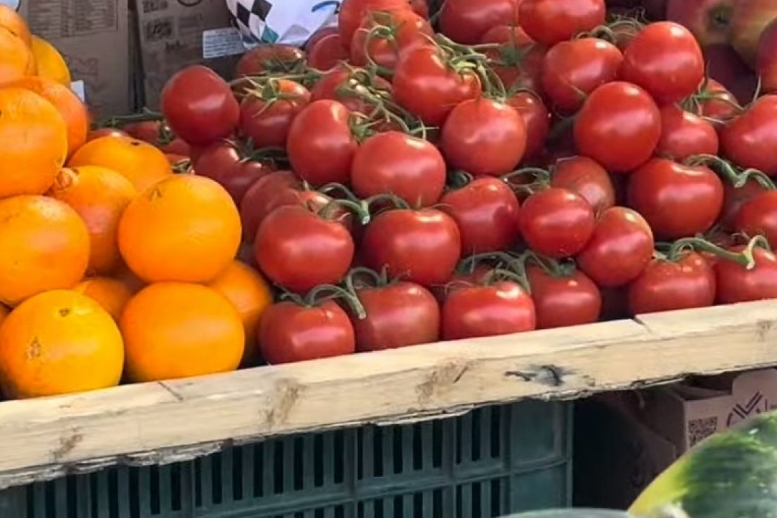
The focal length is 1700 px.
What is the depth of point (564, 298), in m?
1.88
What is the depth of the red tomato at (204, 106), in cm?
209.6
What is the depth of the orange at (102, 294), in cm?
181.1
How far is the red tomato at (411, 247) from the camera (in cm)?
185.7
